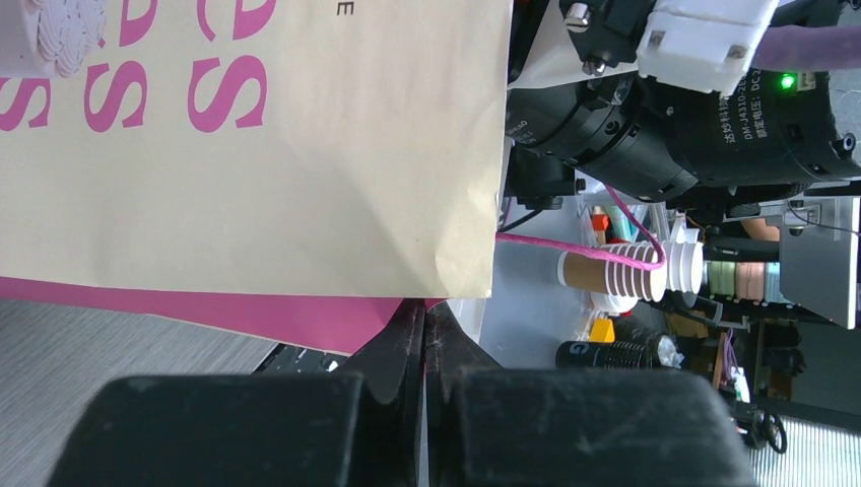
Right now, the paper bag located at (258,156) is seven centimetres from the gripper tips.
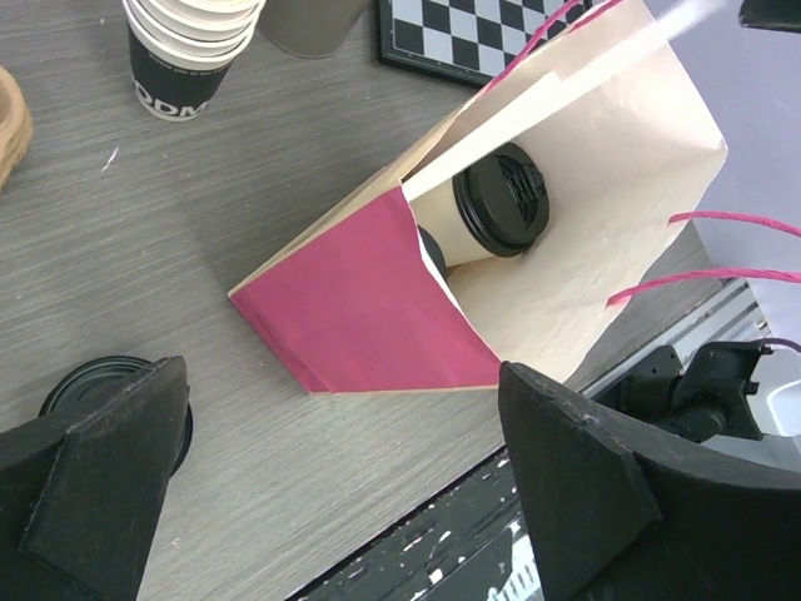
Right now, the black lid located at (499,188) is twenty-eight centimetres from the gripper tips.
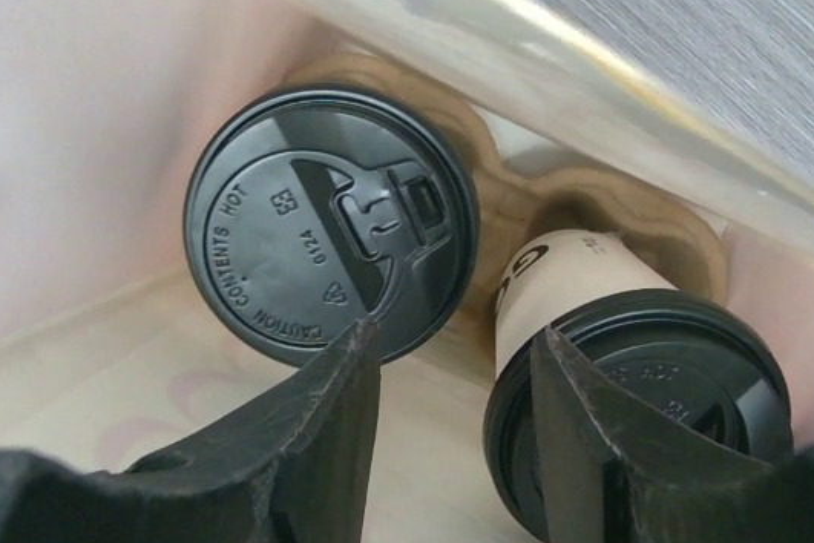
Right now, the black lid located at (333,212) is six centimetres from the gripper tips.
